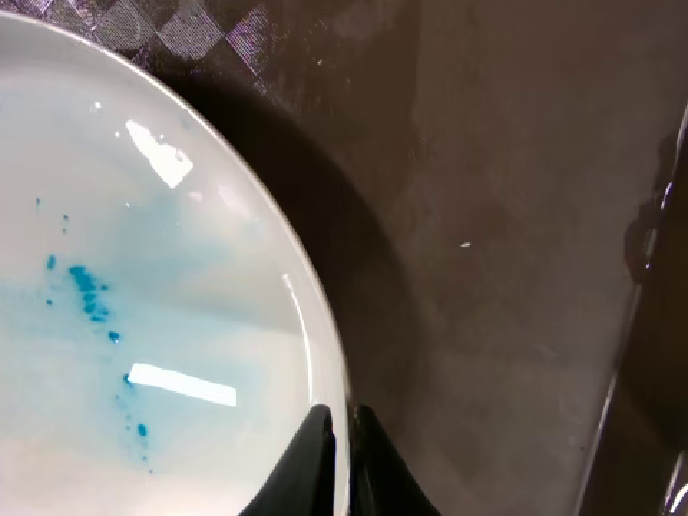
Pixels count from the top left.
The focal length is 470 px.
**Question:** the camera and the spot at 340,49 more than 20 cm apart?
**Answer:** Nope

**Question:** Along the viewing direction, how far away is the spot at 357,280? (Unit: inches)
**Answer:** 4.7 in

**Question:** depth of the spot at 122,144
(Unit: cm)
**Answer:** 11.0 cm

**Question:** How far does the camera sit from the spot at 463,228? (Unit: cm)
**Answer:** 11.0 cm

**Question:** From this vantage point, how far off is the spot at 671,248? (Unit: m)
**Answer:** 0.103 m

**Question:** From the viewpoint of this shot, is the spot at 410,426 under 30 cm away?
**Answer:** Yep

